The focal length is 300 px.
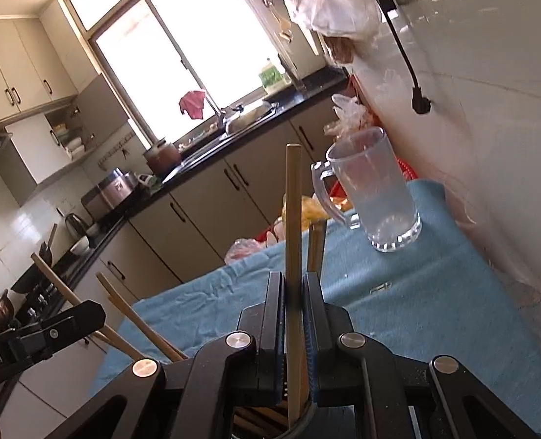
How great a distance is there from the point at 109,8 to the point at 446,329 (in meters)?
2.520

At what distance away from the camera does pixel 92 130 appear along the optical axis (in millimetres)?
1924

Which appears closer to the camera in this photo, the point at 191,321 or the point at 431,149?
the point at 191,321

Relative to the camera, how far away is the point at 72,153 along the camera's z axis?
1.765 metres

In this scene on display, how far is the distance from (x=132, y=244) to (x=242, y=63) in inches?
51.61

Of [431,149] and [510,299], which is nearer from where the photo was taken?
[510,299]

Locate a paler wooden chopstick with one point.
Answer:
(293, 217)

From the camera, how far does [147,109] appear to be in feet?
6.422

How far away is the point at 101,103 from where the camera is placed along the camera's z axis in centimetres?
183.2

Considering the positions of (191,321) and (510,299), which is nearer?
(510,299)

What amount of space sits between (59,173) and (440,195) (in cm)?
209.2

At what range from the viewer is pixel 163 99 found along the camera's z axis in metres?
1.923

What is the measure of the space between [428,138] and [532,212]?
1.230 feet

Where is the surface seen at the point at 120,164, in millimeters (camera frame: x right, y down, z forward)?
(-1136, -397, 2055)

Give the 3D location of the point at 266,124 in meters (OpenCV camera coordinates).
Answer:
(-0.021, -0.439, 1.352)

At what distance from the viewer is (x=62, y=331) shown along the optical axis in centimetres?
12.7

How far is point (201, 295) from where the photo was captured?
55.8 cm

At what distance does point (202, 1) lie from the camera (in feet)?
5.141
